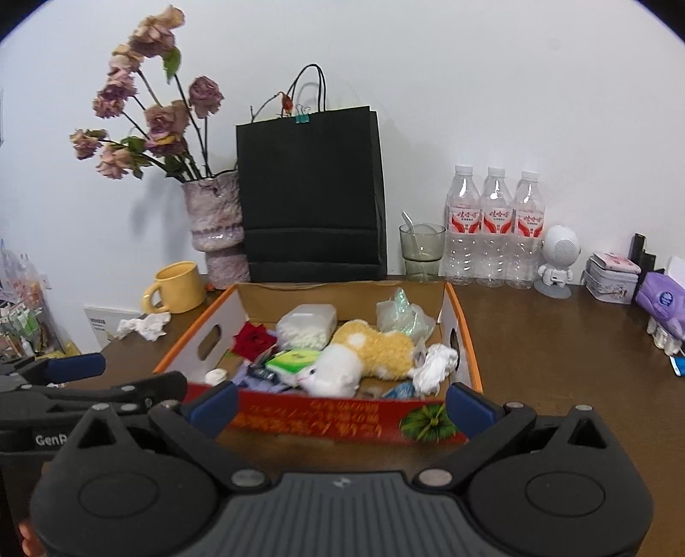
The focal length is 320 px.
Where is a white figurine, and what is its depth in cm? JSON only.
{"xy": [562, 244], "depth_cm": 47.5}
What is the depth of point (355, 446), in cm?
29.2
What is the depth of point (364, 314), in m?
0.477
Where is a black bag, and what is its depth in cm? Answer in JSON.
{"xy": [312, 198], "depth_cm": 50.8}
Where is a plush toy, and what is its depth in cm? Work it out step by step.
Position in the image: (358, 352)
Opposite edges: (297, 377), (409, 338)
Apparent span = √((409 - 297)² + (377 - 338)²) = 119 px
True span ≈ 13.3 cm
Distance = focal length · true span / apparent span = 320 · 13.3 / 119 = 35.8 cm
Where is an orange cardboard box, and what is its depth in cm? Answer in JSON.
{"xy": [376, 420], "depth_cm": 26.9}
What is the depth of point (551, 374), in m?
0.345
